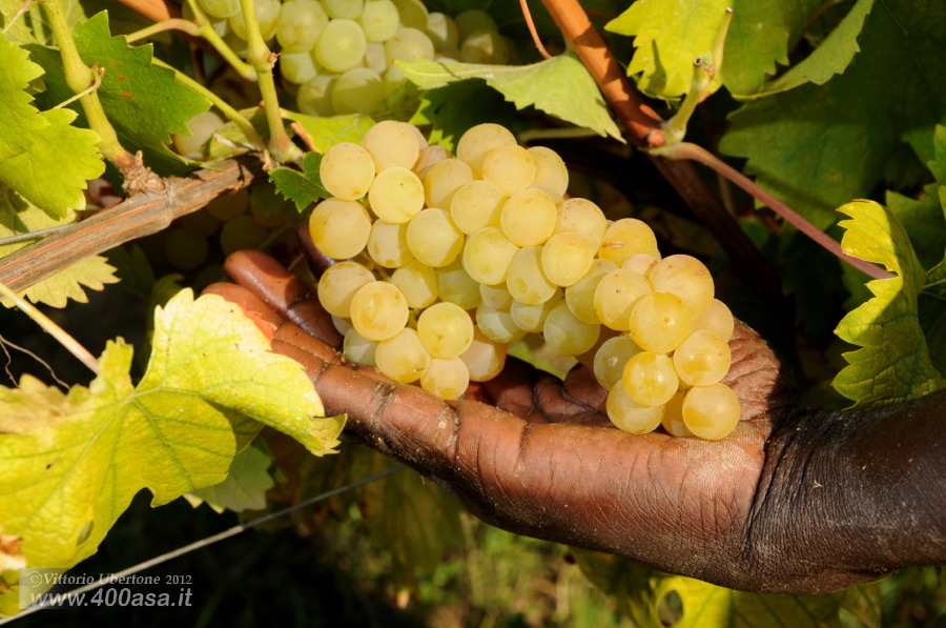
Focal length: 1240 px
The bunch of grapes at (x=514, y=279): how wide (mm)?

Approximately 77 millimetres.

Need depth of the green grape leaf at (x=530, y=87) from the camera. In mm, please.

396 millimetres from the camera.

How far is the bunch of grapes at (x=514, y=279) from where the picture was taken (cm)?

About 36.7 centimetres.

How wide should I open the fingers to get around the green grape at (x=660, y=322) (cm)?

About 1.7 centimetres, judging by the image.

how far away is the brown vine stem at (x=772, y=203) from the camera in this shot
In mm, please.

Depth: 418 millimetres.

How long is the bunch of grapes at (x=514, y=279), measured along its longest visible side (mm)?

Around 132 millimetres, longest side.

